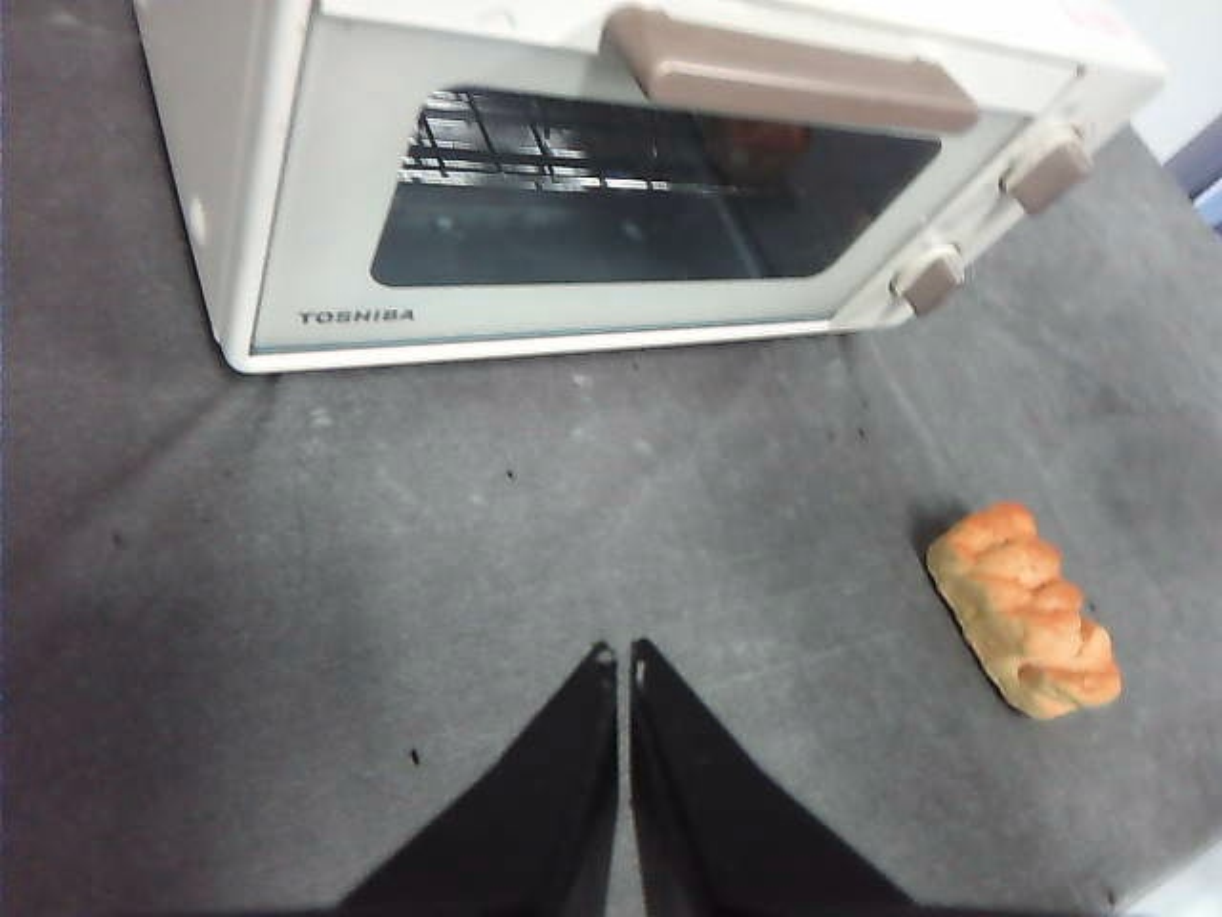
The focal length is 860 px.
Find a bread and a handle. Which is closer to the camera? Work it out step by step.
Bread: pixel (1028, 610), depth ≈ 41.1 cm
Handle: pixel (787, 73), depth ≈ 24.1 cm
Depths: 24.1 < 41.1
Closer to the camera: handle
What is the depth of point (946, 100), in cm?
28.0
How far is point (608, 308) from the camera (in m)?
0.367
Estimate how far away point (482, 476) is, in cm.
36.5
